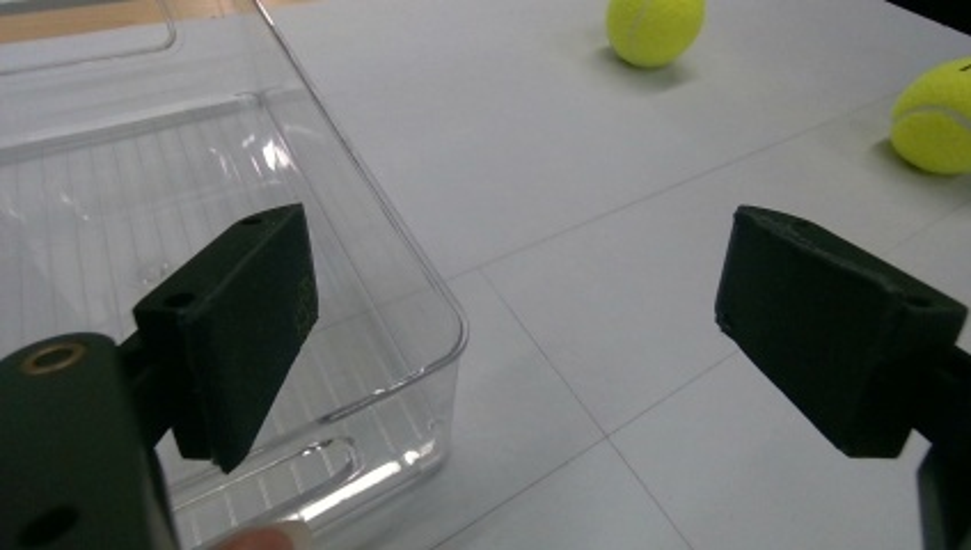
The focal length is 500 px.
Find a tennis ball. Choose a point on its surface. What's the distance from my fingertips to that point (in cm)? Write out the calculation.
Where the fingertips would meet: at (507, 253), depth ≈ 10.8 cm
Tennis ball: at (933, 108), depth ≈ 28.2 cm
Ahead = object depth - fingertip depth = 28.2 - 10.8 = 17.4 cm
Right of the fingertips ≈ 25.1 cm
Down from the fingertips ≈ -9.1 cm
Straight-line distance = √(ahead² + right² + down²) = √(17.4² + 25.1² + (-9.1)²) = 31.9 cm
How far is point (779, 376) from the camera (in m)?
0.085
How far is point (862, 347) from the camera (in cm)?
6.9
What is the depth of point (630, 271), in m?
0.236
